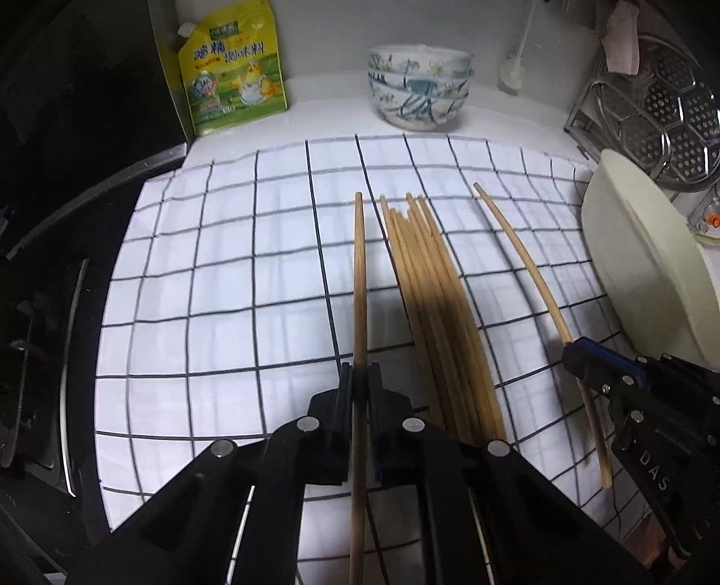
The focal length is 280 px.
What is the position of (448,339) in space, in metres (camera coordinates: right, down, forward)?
(0.054, 0.023, 0.161)

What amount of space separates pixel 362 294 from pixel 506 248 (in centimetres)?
13.5

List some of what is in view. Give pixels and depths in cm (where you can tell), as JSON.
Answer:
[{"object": "yellow-green pouch", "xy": [234, 77]}, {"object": "white checked cloth", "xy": [225, 279], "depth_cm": 17.3}, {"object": "metal steamer rack", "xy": [666, 117]}]

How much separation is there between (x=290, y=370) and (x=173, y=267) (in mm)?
123

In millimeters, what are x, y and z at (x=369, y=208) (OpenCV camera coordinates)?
(8, -74, 208)

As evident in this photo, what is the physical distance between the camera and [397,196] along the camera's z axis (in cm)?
21.6

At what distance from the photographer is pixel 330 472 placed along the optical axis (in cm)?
6.8

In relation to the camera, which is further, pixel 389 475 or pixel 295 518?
pixel 389 475

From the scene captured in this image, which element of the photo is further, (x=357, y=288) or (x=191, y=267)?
(x=191, y=267)

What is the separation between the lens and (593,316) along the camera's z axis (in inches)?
7.01

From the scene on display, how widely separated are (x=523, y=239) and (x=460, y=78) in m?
0.18

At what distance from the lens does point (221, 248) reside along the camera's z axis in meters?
0.18

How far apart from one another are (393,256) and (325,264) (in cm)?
4.7

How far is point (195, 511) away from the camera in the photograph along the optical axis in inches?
1.66

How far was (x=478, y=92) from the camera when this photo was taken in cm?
32.1

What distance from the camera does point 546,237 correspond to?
0.21 metres

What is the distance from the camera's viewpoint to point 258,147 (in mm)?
252

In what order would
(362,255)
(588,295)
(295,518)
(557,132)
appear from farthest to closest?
(557,132)
(588,295)
(362,255)
(295,518)
